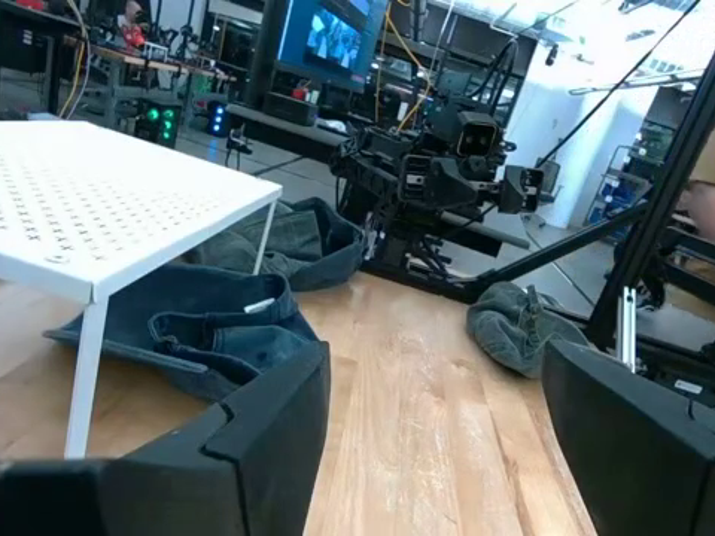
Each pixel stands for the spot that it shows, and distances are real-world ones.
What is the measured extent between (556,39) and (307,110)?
3.577 metres

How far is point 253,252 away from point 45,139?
0.716 ft

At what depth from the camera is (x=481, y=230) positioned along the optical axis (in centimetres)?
113.5

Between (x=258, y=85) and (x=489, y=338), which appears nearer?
(x=489, y=338)

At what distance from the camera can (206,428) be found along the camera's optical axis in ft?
0.221

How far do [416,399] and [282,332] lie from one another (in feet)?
0.480

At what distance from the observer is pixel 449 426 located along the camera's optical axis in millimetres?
443

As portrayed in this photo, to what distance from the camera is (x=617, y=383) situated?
78 millimetres

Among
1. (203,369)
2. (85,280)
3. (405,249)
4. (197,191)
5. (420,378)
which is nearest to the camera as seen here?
(85,280)

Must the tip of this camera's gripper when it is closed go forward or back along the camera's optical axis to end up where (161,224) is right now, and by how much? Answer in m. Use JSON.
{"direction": "forward", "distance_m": 0.208}

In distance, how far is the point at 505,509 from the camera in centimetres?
35.9

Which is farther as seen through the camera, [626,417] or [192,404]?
[192,404]

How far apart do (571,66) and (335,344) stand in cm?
431.2

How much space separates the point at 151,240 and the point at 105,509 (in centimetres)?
26.9

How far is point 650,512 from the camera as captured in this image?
6.6cm

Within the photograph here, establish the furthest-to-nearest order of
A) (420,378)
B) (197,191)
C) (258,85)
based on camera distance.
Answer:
1. (258,85)
2. (420,378)
3. (197,191)

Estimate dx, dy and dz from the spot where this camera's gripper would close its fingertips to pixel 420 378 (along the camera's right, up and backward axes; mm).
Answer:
(50, -98, -401)

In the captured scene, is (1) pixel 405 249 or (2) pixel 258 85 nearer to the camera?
(1) pixel 405 249

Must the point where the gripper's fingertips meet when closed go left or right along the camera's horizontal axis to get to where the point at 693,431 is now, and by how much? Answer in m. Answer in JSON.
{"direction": "right", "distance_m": 0.028}

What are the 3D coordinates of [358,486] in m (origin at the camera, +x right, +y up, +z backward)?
(0.001, -0.158, -0.346)

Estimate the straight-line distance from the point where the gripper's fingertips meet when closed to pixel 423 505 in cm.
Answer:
28.0

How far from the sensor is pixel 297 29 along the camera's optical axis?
1143mm

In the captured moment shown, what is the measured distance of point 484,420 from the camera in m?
0.466

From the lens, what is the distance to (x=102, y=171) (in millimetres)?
383

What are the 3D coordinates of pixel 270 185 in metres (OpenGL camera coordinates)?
(-0.092, 0.088, -0.525)

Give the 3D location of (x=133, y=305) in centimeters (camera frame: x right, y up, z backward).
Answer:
(-20.1, -3.4, -44.7)

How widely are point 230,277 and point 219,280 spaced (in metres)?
0.011
